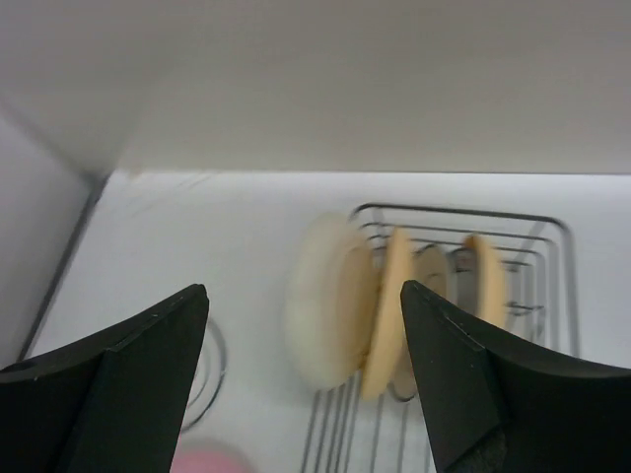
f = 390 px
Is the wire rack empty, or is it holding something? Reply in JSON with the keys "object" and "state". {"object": "wire rack", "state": "holding items"}
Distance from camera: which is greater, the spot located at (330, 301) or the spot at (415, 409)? the spot at (415, 409)
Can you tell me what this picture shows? A slightly blurry view past two dark gripper fingers shows a metal wire rack holding several upright pale and tan items on a white surface, with part of a pink object at the bottom edge.
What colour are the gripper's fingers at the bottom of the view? Black or very dark grey
